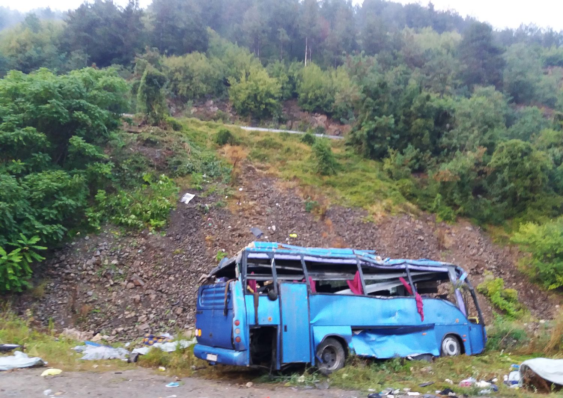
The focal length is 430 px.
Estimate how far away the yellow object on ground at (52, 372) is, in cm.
668.8
